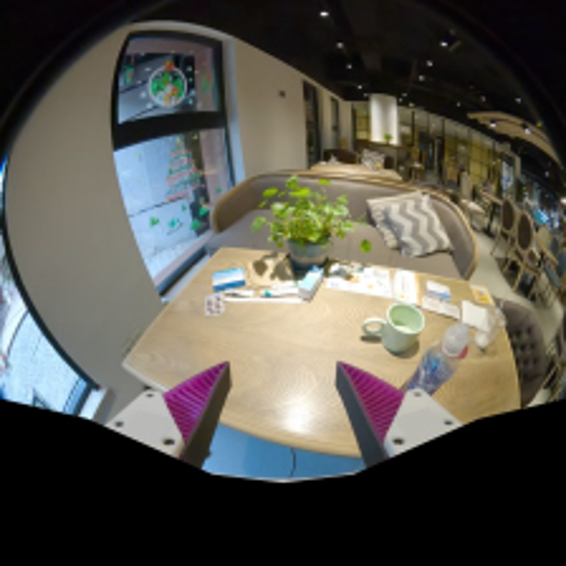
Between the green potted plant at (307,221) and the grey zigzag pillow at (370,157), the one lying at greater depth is the grey zigzag pillow.
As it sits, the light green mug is 8 cm tall.
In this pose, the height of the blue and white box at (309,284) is 4 cm.
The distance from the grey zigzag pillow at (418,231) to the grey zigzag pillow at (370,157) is 287 cm.
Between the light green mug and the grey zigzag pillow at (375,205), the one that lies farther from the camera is the grey zigzag pillow.
